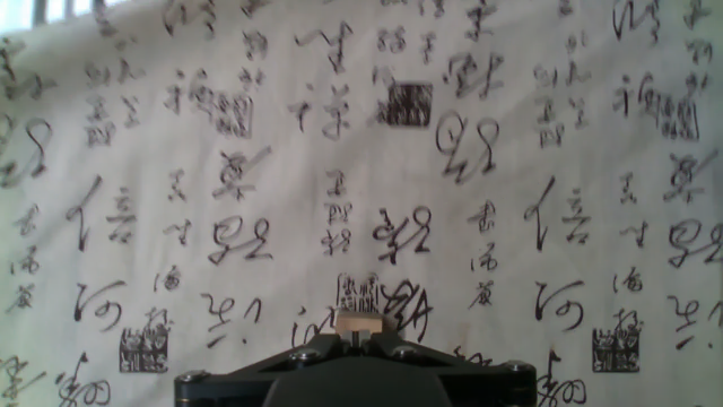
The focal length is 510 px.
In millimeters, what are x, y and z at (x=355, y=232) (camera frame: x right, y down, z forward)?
(-7, 22, 344)

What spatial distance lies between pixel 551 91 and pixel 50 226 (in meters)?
0.352

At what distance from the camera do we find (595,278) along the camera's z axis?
1.123 feet

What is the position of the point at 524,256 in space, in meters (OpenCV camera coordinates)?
(0.107, 0.038, 0.343)

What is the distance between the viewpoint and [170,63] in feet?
1.160

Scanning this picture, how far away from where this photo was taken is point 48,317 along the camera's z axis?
1.105 ft

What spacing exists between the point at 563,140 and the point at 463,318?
0.138 m

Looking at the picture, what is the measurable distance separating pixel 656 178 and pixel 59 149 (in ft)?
1.332

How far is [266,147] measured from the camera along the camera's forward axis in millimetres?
349

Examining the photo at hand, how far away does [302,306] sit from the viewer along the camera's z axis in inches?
13.31

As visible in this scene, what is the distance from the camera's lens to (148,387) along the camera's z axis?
0.333 metres

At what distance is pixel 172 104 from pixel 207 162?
47 mm

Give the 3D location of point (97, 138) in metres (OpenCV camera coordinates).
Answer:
(-0.182, -0.041, 0.349)

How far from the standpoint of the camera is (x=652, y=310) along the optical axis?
340 millimetres

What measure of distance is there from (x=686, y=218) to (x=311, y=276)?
0.256 meters

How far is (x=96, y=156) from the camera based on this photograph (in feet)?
1.140

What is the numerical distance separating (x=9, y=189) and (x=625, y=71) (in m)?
0.427

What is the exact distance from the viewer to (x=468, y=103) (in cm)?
35.2
